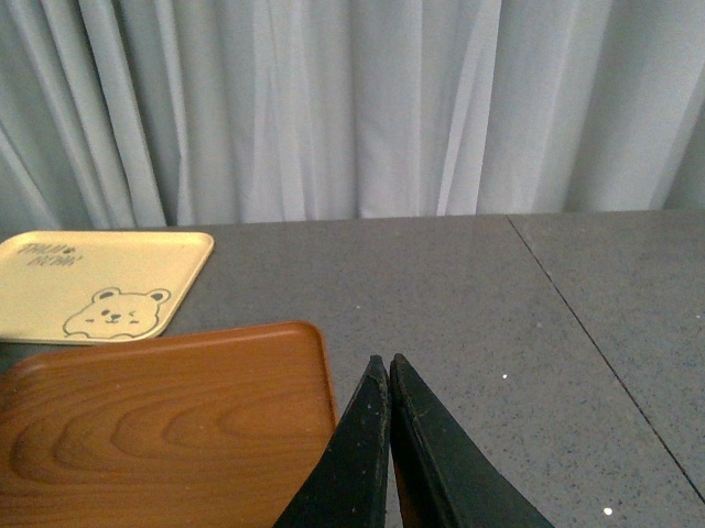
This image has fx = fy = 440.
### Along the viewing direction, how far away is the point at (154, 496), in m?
Around 0.323 m

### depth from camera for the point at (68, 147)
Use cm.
Around 59.7 cm

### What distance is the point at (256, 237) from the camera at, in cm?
Around 64.8 cm

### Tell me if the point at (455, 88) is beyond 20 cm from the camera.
Yes

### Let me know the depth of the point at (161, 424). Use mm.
Around 375 mm

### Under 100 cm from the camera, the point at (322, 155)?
Yes

